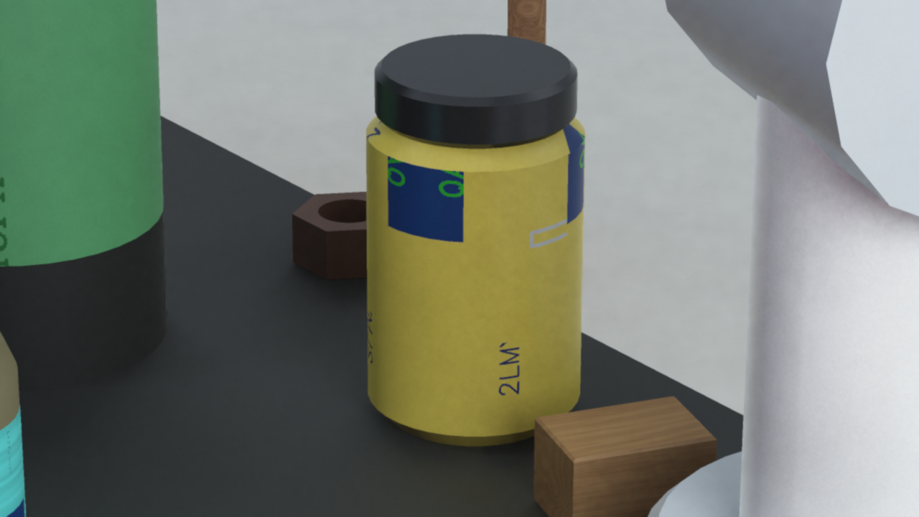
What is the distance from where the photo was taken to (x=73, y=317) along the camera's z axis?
958 mm

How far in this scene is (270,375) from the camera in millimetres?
972

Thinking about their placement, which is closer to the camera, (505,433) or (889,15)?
(889,15)

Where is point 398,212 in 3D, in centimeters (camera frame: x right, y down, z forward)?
(-1.7, -1.3, 90.4)

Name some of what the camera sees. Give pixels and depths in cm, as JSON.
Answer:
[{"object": "block", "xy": [617, 457], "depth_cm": 86.8}, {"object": "nut", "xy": [332, 235], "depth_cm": 103.3}]

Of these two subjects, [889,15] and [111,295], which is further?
[111,295]

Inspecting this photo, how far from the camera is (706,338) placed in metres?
2.789

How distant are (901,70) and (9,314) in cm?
34.3

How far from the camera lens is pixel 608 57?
345.3cm

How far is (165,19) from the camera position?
3.563 metres

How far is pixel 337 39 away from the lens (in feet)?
11.493

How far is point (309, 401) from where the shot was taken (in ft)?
3.138

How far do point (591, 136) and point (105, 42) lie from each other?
2.314m

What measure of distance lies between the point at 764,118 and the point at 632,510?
0.157 m

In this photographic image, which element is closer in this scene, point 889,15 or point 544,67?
point 889,15

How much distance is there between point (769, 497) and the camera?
2.572 feet

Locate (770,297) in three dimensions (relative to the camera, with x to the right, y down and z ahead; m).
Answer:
(0.073, 0.009, 0.766)

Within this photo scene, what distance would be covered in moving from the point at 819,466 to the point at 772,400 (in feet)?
0.064
